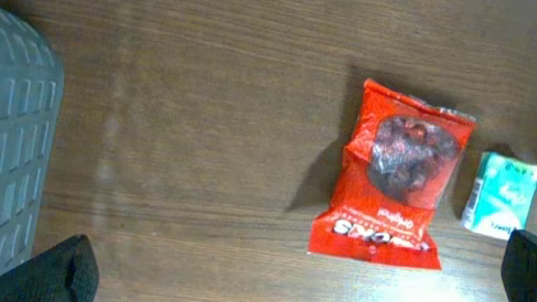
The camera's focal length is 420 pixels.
The red packet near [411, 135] left of the gripper?
=> no
The red packet — how far ahead of the fingertips along the approach axis? I need it in centimetres. A rough figure will do. Don't use digits.
=> twenty-five centimetres
